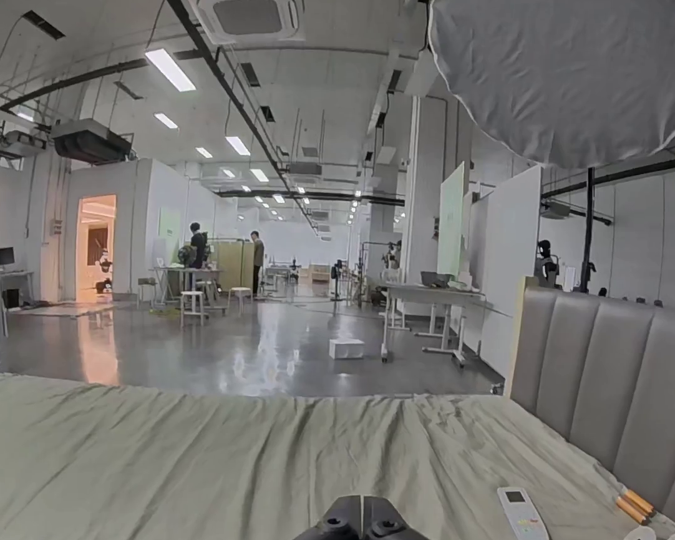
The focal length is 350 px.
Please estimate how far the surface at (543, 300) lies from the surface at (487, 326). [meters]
2.53 m
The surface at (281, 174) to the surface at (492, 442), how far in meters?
7.72 m
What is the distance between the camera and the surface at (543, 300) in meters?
0.86 m
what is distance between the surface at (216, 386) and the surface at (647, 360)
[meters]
2.59 m
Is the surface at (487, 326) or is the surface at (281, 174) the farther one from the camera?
the surface at (281, 174)
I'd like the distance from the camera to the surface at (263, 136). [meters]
7.85 m
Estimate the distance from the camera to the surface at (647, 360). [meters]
0.47 m
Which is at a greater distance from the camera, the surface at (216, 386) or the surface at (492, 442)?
the surface at (216, 386)
